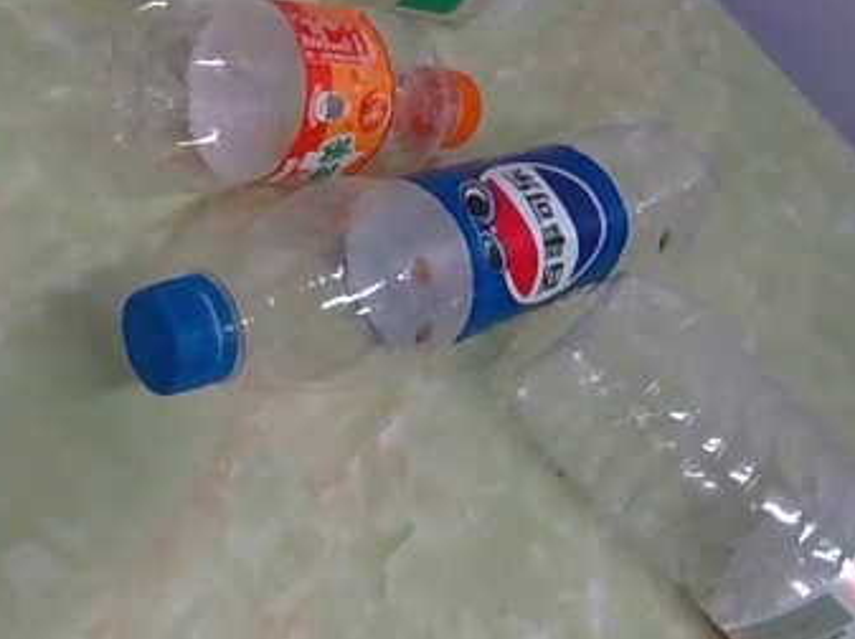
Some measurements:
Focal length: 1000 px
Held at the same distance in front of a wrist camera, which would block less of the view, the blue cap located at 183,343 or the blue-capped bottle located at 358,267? The blue cap
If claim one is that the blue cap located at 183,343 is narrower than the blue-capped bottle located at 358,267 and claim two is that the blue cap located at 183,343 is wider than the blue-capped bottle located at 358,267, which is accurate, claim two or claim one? Claim one
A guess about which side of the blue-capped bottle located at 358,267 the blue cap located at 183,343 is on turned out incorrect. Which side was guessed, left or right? Right
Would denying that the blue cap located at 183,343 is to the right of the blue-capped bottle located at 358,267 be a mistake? No
